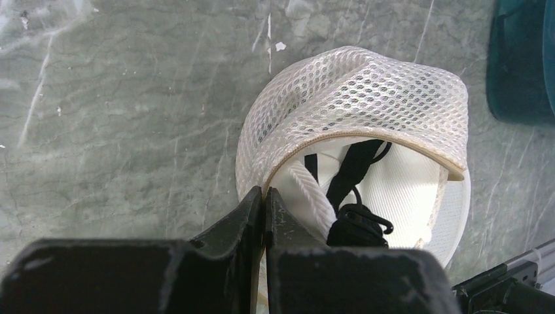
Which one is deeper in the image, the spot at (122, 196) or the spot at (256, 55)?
My answer is the spot at (256, 55).
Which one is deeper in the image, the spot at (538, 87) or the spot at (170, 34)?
My answer is the spot at (538, 87).
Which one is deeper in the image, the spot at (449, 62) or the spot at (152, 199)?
My answer is the spot at (449, 62).
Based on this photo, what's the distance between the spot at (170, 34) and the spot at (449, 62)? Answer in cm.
Roughly 28.9 centimeters.
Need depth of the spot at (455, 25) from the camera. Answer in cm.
Approximately 30.6 centimeters.
